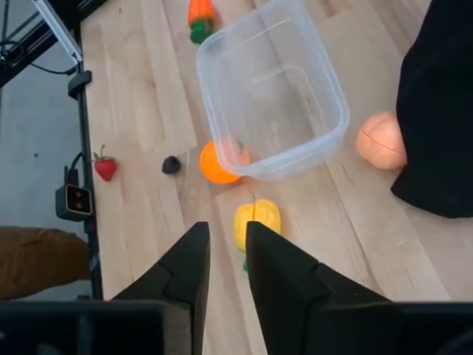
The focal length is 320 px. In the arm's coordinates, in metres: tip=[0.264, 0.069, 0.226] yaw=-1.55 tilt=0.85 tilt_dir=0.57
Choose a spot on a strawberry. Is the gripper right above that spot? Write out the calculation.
Strawberry: at (103, 162)
Going straight down, the gripper lands at: (340, 271)
Error right in the picture ≈ -0.311 m
Error up in the picture ≈ 0.167 m
Picture right, in the arm's axes = (cos(yaw), sin(yaw)) = (cos(-1.55), sin(-1.55)) = (0.021, -1.000)
Picture up, in the arm's axes = (-sin(yaw), cos(yaw)) = (1.000, 0.021)
Move = error right · picture right + error up · picture up = -0.311 · (0.021, -1.000) + 0.167 · (1.000, 0.021) = (0.160, 0.315) m
Target = tip + move = (0.264, 0.069) + (0.160, 0.315) = (0.424, 0.384) m
Length of the move = √(0.160² + 0.315²) = 0.353 m
Lined up (within 0.02 m)? 0.353 ≥ 0.02, so no
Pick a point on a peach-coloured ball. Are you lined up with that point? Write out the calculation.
Peach-coloured ball: at (379, 146)
Going straight down, the gripper lands at: (340, 271)
Error right in the picture ≈ 0.052 m
Error up in the picture ≈ 0.103 m
Picture right, in the arm's axes = (cos(yaw), sin(yaw)) = (cos(-1.55), sin(-1.55)) = (0.021, -1.000)
Picture up, in the arm's axes = (-sin(yaw), cos(yaw)) = (1.000, 0.021)
Move = error right · picture right + error up · picture up = 0.052 · (0.021, -1.000) + 0.103 · (1.000, 0.021) = (0.104, -0.050) m
Target = tip + move = (0.264, 0.069) + (0.104, -0.050) = (0.368, 0.019) m
Length of the move = √(0.104² + (-0.050)²) = 0.115 m
Lined up (within 0.02 m)? 0.115 ≥ 0.02, so no
